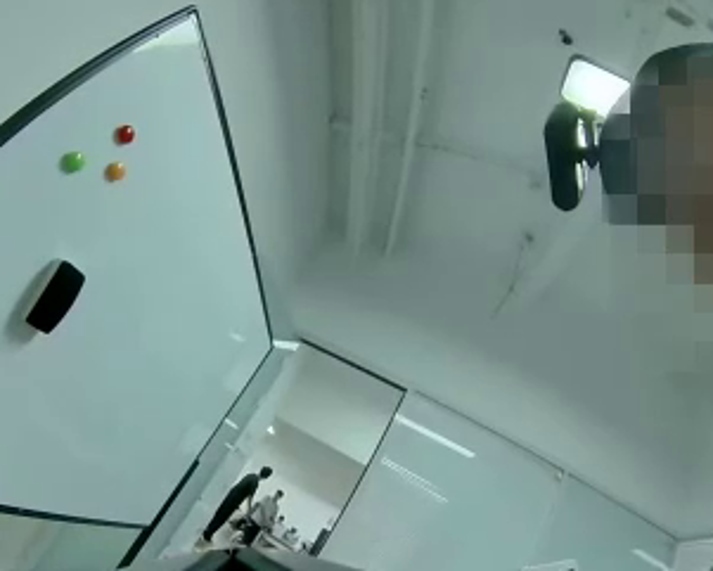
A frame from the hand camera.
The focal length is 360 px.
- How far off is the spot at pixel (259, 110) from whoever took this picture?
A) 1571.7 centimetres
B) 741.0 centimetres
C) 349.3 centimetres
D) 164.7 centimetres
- D) 164.7 centimetres
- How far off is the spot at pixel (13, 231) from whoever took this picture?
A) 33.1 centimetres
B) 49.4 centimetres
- A) 33.1 centimetres
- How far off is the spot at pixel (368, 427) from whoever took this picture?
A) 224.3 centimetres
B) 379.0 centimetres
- A) 224.3 centimetres
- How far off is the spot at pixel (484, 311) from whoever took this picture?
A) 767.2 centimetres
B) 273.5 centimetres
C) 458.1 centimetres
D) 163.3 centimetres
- B) 273.5 centimetres
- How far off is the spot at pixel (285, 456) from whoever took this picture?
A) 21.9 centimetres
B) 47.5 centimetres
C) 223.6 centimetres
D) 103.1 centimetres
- C) 223.6 centimetres
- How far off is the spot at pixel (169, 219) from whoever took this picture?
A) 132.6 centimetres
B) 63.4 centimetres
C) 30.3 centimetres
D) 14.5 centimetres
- B) 63.4 centimetres
